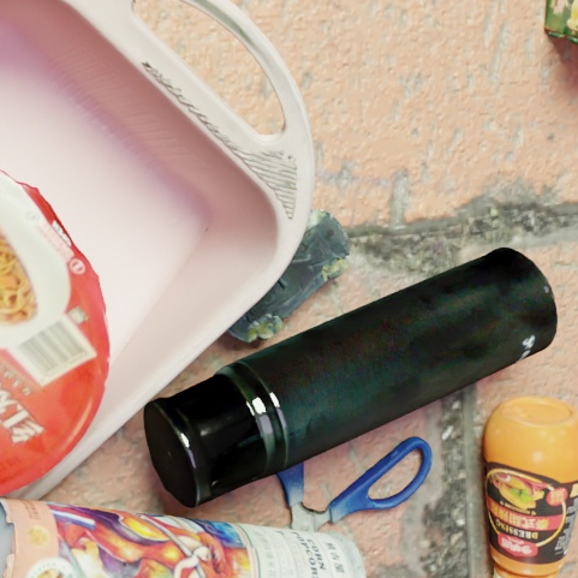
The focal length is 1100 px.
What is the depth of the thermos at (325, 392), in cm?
62.7
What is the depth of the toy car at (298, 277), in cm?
63.3
